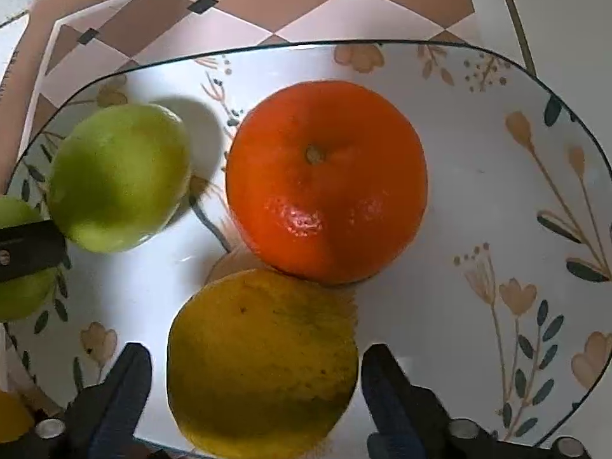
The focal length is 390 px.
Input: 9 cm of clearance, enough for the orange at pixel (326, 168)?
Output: yes
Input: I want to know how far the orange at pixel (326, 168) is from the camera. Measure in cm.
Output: 9.8
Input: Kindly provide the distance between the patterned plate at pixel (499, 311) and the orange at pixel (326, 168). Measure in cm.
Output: 8.7
